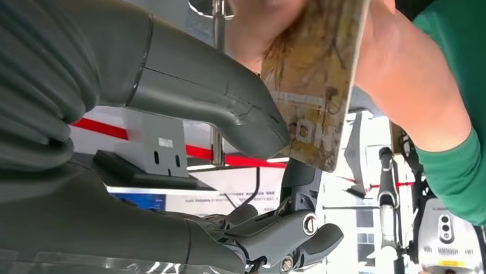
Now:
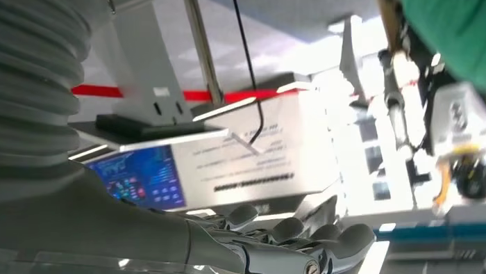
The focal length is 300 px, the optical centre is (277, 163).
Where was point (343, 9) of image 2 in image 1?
[357, 103]
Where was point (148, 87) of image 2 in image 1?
[154, 135]
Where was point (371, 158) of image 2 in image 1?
[363, 244]
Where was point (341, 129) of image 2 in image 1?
[336, 209]
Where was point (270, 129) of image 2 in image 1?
[266, 195]
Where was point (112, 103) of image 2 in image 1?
[115, 143]
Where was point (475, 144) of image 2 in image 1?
[461, 261]
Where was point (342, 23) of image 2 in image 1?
[354, 114]
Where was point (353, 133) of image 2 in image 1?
[348, 216]
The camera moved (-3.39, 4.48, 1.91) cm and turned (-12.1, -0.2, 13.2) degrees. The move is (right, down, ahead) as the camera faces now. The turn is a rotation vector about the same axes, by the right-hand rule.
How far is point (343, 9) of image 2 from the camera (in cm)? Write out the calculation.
In image 1: (357, 103)
Lens distortion: small
With the camera's turn undone = (357, 103) rotated by (12.1, 0.2, -13.2) degrees = (339, 15)
Disparity in y = 15 − 9 = 6 px, too small to triangulate
Depth by eye ≈ 287.3 cm
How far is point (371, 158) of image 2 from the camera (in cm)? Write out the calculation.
In image 1: (363, 244)
Lens distortion: small
With the camera's turn undone = (363, 244) rotated by (12.1, 0.2, -13.2) degrees = (370, 158)
Disparity in x = 370 − 371 = -1 px, too small to triangulate
Depth by eye ≈ 422.7 cm
